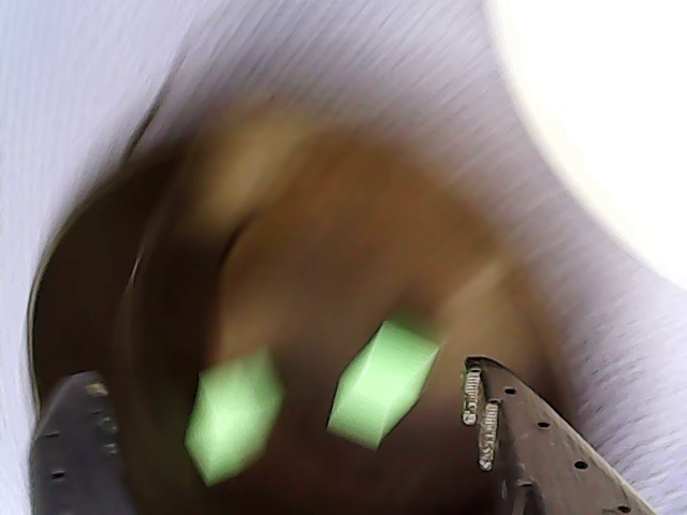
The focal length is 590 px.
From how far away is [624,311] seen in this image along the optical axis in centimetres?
21.7

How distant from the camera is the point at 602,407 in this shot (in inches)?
8.76

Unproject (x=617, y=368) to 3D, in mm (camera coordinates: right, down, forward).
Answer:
(94, 47, 219)

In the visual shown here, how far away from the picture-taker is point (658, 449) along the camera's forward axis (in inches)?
8.53

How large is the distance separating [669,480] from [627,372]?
0.059m

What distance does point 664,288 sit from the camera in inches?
8.31

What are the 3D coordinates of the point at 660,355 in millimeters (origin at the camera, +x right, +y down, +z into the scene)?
(112, 42, 214)

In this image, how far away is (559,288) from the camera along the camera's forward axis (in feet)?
0.729

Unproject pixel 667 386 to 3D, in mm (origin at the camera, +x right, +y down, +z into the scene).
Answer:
(117, 55, 214)

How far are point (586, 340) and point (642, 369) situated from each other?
29 mm

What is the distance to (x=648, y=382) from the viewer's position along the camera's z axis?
8.51 inches

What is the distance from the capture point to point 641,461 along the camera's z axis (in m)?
0.219

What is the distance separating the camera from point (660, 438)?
8.51 inches

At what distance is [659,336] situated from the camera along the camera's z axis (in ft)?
0.701
